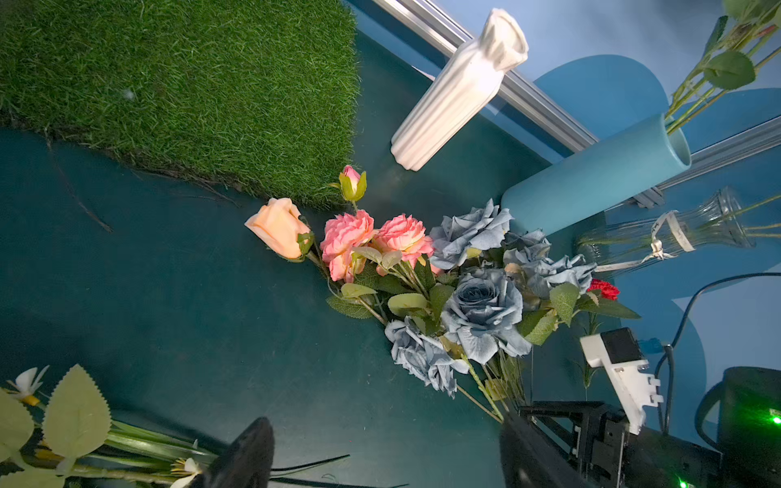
Starting from the current fingertip position, how should the arm move in the gripper frame to reach the peach rosebud located at column 275, row 224?
A: left 10 cm, up 1 cm, forward 17 cm
B: right 10 cm, up 1 cm, forward 17 cm
A

Operator question: is the blue vase located at column 638, row 158 to the gripper's left in this view?
A: Yes
B: No
B

how far ahead along the gripper direction is the blue vase located at column 638, row 158
A: 27 cm
B: 46 cm
A

